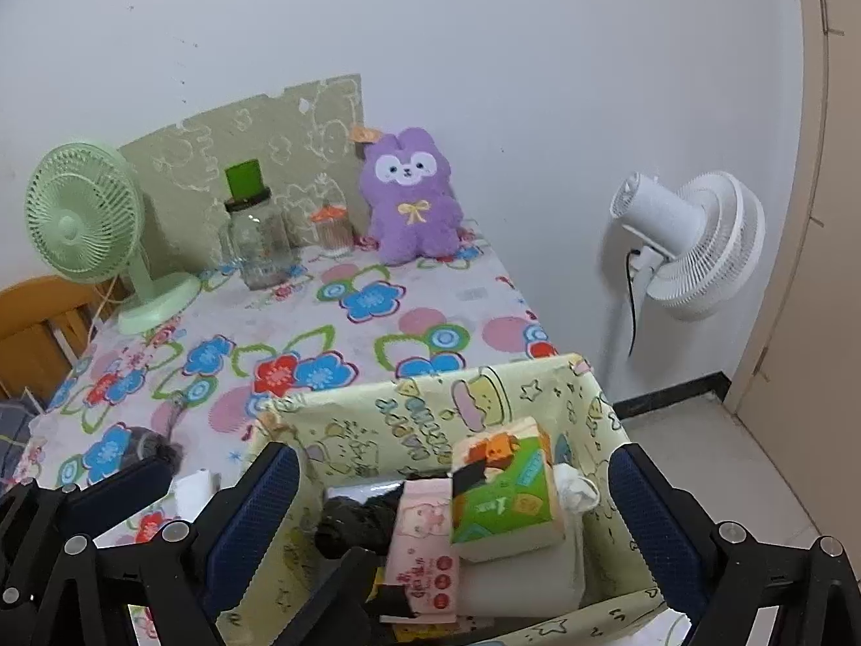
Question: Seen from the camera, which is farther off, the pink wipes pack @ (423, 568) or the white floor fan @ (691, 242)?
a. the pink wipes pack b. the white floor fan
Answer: b. the white floor fan

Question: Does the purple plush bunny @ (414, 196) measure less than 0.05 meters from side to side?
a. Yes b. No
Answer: b. No

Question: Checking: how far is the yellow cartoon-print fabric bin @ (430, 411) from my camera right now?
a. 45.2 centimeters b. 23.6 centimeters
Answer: b. 23.6 centimeters

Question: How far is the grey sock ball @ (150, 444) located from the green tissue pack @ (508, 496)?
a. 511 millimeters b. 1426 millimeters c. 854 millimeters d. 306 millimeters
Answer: d. 306 millimeters

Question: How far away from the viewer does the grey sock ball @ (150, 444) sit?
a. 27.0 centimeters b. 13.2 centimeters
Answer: a. 27.0 centimeters

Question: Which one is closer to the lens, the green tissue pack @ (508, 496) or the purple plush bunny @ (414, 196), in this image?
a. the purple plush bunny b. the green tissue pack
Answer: b. the green tissue pack

